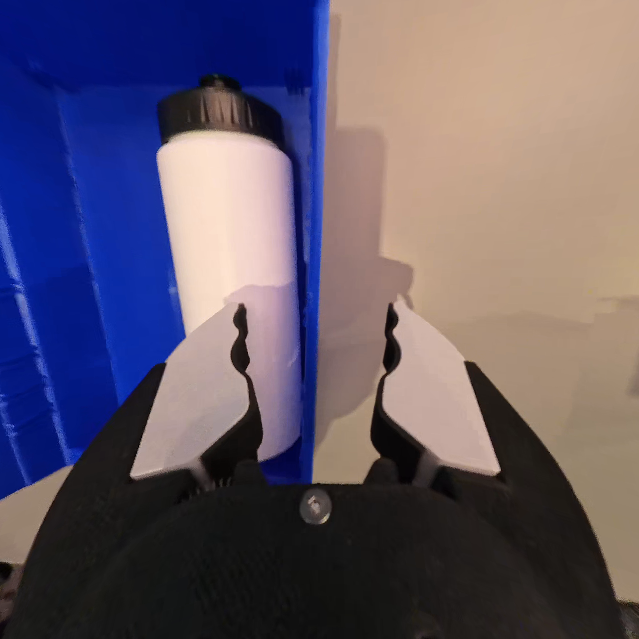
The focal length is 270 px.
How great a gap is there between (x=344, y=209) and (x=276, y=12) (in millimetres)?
100

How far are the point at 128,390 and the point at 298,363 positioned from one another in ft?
0.602

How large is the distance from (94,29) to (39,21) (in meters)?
0.025

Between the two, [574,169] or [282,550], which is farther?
[574,169]

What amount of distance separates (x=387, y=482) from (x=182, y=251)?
137 millimetres

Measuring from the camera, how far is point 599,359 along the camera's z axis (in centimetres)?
20.1

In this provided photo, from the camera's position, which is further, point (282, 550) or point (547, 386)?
point (547, 386)

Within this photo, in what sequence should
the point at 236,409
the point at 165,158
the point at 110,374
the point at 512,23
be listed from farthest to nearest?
1. the point at 110,374
2. the point at 512,23
3. the point at 165,158
4. the point at 236,409

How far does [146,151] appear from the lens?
19.0 cm

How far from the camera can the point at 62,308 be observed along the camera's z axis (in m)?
0.201

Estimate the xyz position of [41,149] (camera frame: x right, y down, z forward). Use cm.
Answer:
(-18.7, -11.4, 18.0)

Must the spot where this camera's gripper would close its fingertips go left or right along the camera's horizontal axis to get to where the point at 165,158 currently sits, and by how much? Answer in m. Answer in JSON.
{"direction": "left", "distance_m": 0.072}

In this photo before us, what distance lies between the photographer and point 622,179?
170mm

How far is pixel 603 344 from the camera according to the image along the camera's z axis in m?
0.198

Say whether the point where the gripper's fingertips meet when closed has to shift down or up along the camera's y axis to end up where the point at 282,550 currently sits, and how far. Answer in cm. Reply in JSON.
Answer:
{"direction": "down", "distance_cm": 4.5}

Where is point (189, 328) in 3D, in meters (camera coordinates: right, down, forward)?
(-0.074, 0.005, 0.153)

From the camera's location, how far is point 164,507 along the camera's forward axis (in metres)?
0.053

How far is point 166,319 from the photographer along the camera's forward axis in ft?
0.747

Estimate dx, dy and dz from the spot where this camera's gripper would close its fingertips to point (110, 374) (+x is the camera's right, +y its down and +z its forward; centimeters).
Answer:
(-18.8, 5.6, 9.8)

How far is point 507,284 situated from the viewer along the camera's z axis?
19.4 cm

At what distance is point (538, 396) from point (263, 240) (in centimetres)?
24.0

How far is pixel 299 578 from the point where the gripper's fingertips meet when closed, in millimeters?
114

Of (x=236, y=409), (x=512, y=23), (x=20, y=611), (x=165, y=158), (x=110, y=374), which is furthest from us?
(x=110, y=374)

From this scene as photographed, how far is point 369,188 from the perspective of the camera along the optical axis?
18.6 centimetres

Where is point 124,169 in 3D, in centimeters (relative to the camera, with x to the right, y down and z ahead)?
(-14.2, -11.0, 19.6)

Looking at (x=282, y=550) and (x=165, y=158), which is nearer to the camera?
(x=282, y=550)

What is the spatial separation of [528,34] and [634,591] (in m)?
0.505
